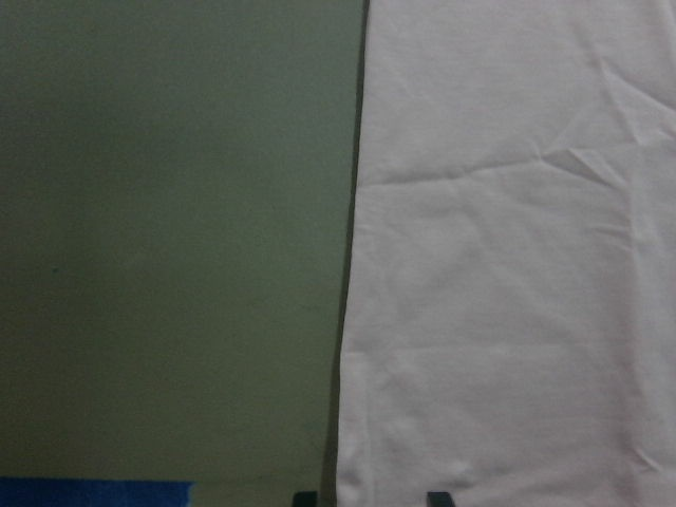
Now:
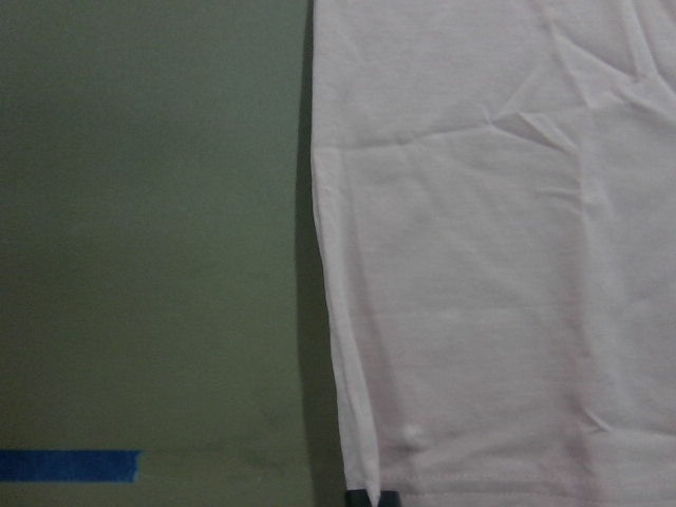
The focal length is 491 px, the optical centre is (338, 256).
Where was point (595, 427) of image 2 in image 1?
[645, 466]
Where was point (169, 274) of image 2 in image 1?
[223, 305]
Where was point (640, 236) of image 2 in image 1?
out of view
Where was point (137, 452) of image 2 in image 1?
[190, 484]
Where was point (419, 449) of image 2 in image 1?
[468, 485]
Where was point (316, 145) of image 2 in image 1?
[367, 179]
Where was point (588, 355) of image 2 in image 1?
[638, 393]
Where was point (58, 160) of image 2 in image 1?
[116, 191]
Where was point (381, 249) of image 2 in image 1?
[431, 284]
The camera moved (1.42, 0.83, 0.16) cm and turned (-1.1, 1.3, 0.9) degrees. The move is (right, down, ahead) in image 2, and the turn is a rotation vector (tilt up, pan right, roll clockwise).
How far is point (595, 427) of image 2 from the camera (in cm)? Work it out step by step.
In image 1: (645, 466)
Lens distortion: small
Corrected for the turn = (645, 466) rotated by (1.1, -1.3, -0.9) degrees = (631, 448)
Shift in x = 631 − 595 = 36 px
Pixels from centre = 631 − 338 = 293 px
Depth = (focal length × move right − pixels from centre × move ahead) ÷ shift = (491 × 1.42 − 293 × 0.16) ÷ 36 = (697.22 − 46.88) ÷ 36 = 650.34 ÷ 36 = 18.1 cm
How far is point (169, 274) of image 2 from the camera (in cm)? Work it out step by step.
In image 1: (223, 305)
Lens distortion: small
Corrected for the turn = (223, 305) rotated by (1.1, -1.3, -0.9) degrees = (212, 298)
Shift in x = 212 − 169 = 43 px
Pixels from centre = 212 − 338 = -126 px
Depth = (focal length × move right − pixels from centre × move ahead) ÷ shift = (491 × 1.42 − (-126) × 0.16) ÷ 43 = (697.22 − (-20.16)) ÷ 43 = 717.38 ÷ 43 = 16.7 cm
